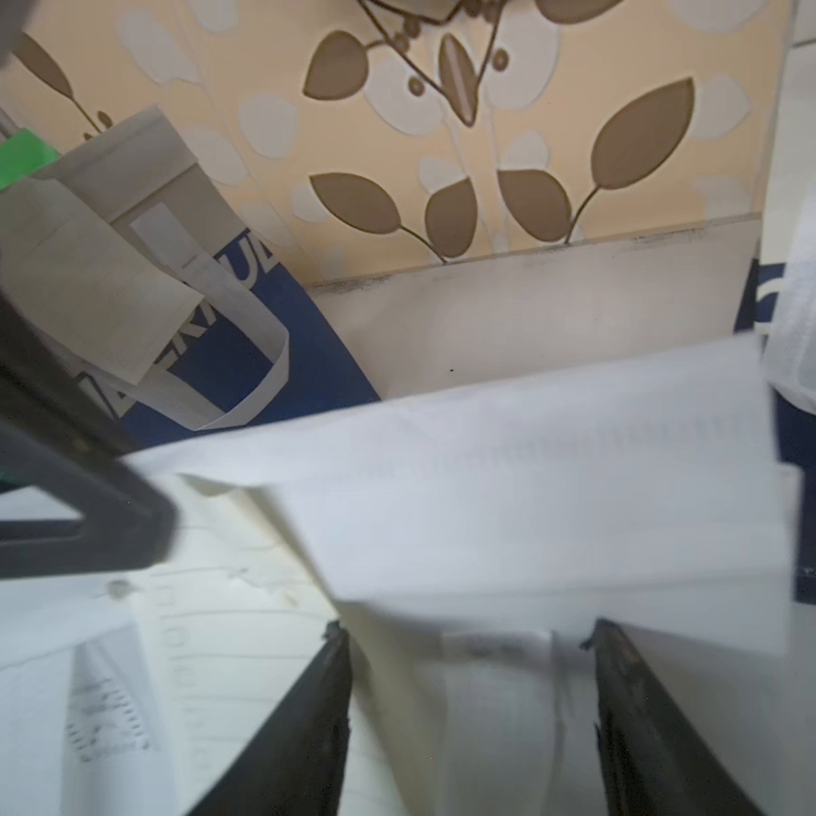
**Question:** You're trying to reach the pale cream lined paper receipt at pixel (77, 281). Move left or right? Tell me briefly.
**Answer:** My answer: left.

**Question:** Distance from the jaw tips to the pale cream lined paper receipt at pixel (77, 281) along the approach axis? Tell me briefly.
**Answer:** Around 199 millimetres to go.

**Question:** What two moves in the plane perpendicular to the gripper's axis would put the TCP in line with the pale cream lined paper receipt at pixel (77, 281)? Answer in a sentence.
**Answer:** Move the gripper 227 millimetres left and 27 millimetres up.

